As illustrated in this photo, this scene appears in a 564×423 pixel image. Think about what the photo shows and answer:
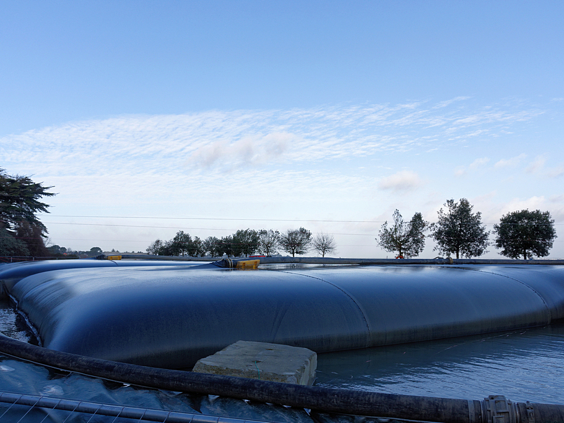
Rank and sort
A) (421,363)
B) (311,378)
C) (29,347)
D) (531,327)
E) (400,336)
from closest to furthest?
(29,347), (311,378), (421,363), (400,336), (531,327)

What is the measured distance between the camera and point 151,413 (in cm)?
172

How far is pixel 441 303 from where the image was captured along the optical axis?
4857 mm

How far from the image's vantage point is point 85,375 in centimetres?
227

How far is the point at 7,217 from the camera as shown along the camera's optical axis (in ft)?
106

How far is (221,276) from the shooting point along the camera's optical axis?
4719 millimetres

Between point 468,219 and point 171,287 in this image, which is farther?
point 468,219

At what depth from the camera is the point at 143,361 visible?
3.08m

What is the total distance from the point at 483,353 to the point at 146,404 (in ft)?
10.7

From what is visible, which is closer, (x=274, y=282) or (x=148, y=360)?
(x=148, y=360)

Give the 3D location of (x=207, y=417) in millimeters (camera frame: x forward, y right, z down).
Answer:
(1666, -298, 817)

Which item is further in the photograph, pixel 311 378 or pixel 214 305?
pixel 214 305

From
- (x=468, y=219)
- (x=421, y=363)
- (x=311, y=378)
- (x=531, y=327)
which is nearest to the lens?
(x=311, y=378)

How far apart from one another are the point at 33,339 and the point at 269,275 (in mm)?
2510

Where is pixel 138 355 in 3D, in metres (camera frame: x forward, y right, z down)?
(3.07, -1.05, 1.06)

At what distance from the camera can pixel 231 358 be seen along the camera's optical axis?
8.78ft

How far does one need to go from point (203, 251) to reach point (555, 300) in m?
35.9

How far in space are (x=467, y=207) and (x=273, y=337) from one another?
128 feet

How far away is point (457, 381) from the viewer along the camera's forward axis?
3.05 metres

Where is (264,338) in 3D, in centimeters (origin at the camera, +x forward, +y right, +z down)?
(356, -15, 108)

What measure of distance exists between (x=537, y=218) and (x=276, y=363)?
42601 mm

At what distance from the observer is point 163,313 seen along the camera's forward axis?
334 cm

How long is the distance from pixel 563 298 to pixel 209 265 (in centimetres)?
533
